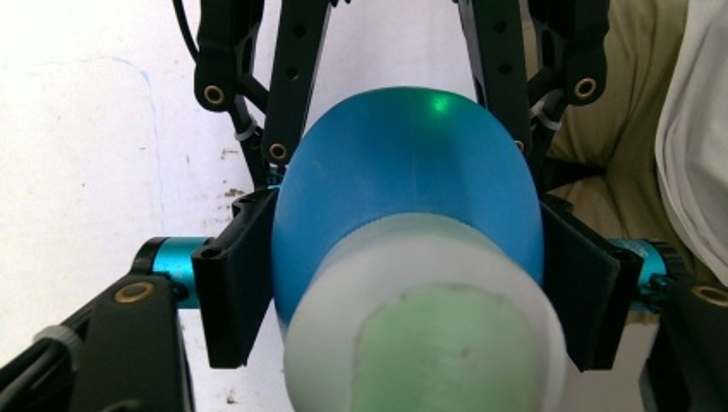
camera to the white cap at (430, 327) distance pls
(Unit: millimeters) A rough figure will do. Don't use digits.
Fifty-two millimetres
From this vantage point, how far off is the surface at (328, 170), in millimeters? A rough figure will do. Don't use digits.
Seventy-seven millimetres
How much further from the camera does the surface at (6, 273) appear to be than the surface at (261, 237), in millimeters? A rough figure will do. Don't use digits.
Two hundred twenty-eight millimetres
